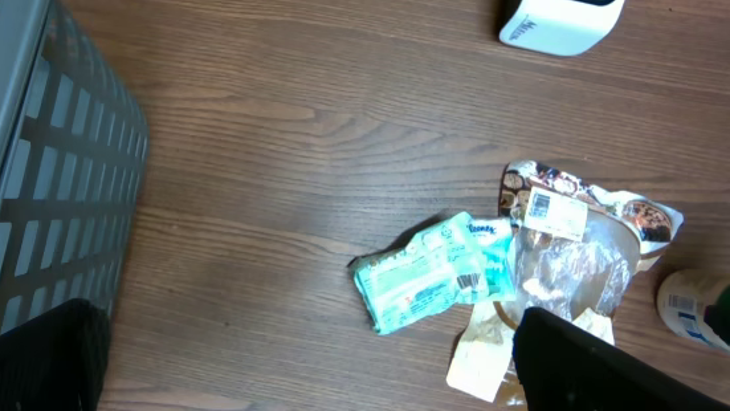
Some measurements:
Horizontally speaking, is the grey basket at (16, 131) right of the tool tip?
Nope.
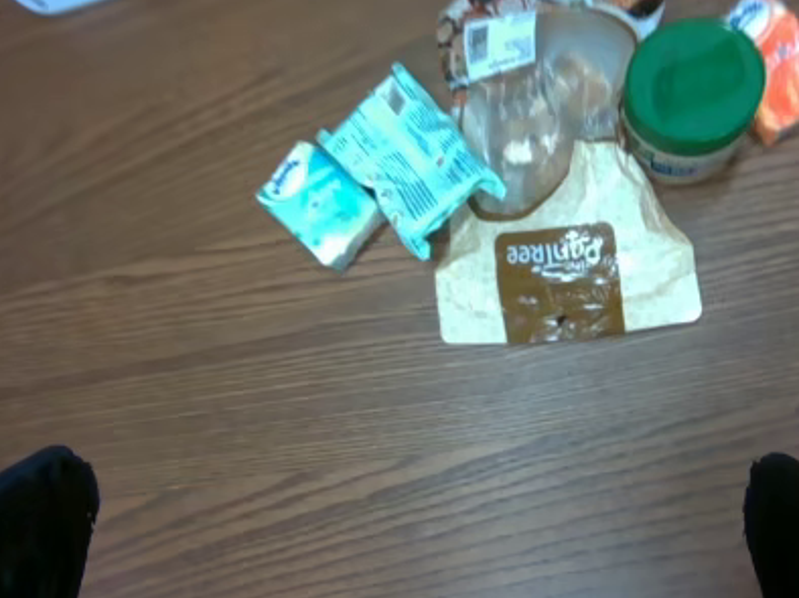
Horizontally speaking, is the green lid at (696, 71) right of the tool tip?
Yep.
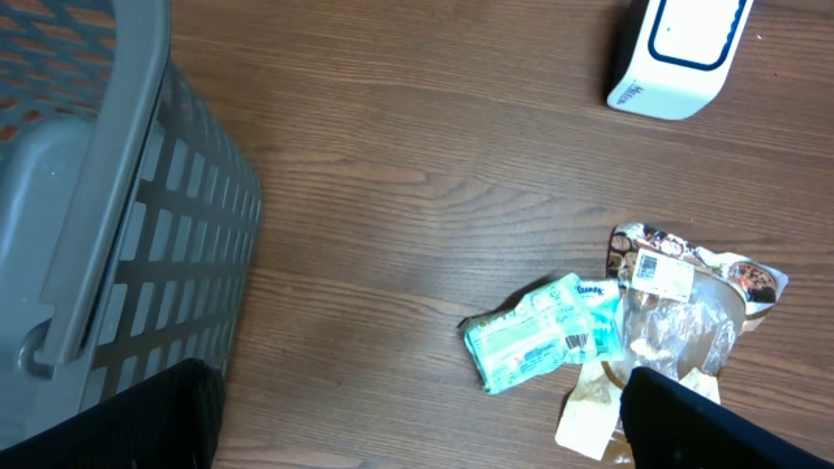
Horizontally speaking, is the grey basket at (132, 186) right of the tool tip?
Nope.
